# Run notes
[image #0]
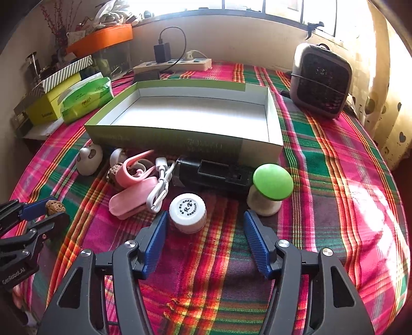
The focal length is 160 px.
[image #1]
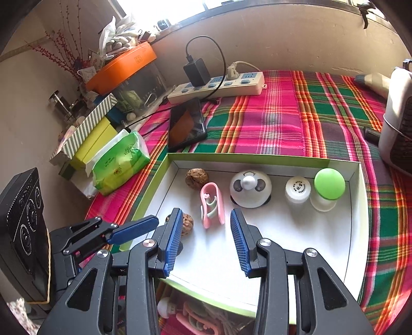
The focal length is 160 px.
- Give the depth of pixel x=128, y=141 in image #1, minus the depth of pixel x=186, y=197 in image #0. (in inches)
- 6 in
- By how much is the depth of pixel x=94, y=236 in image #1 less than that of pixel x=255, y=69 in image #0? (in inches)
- 11 in
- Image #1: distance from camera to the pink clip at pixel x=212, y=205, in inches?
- 7 in
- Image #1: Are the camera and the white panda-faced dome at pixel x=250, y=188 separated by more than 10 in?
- no
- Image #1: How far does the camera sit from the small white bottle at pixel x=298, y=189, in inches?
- 5 in
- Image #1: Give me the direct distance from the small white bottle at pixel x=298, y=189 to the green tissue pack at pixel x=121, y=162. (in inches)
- 11 in
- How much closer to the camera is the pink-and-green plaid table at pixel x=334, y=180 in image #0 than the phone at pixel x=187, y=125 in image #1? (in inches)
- 6 in
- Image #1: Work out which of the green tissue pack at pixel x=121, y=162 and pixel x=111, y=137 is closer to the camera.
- the green tissue pack at pixel x=121, y=162
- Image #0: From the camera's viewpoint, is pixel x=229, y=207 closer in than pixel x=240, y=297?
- no
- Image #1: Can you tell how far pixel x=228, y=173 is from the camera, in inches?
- 8 in
